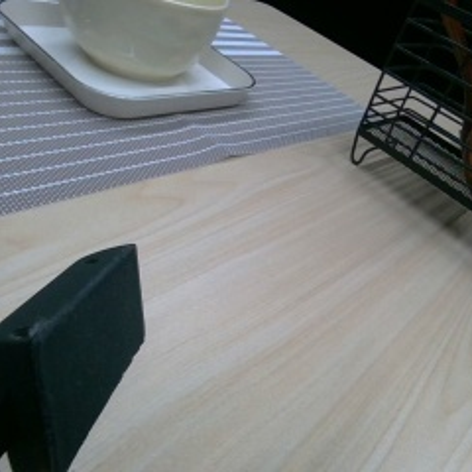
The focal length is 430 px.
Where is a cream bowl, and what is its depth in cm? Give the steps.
Location: (144, 36)
Opposite edges: (75, 40), (211, 40)
Size in the image = 211 − 75 = 136 px
True size ≈ 9.2 cm
Depth = focal length × true size / size in the image = 430 × 9.2 / 136 = 29.1 cm
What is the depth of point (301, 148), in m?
0.331
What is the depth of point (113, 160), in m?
0.239
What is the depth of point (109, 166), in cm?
23.4
